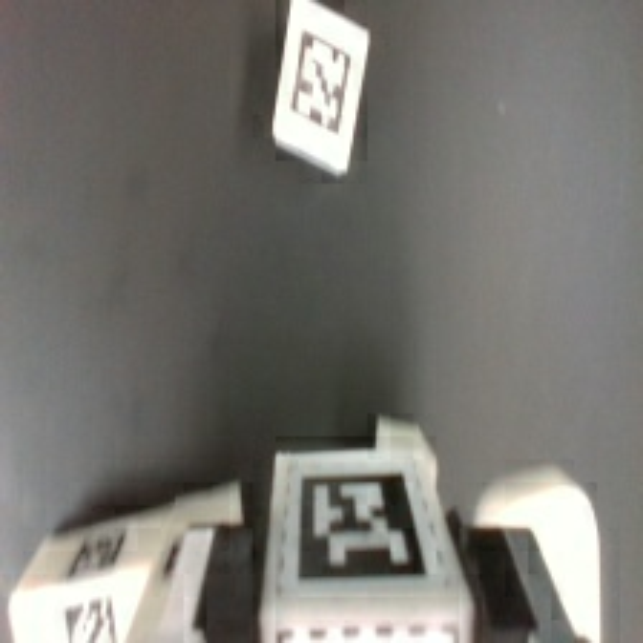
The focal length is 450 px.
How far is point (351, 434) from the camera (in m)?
0.224
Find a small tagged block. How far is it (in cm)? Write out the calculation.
Pixel: (325, 53)
Edges: (279, 80), (359, 93)
Apparent span = √((359 − 279)² + (93 − 80)²) = 81 px
Physical span ≈ 3.2 cm
Depth = focal length × physical span ÷ apparent span = 450 × 3.2 ÷ 81 = 17.8 cm
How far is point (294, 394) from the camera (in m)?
0.220
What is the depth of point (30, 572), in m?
0.201
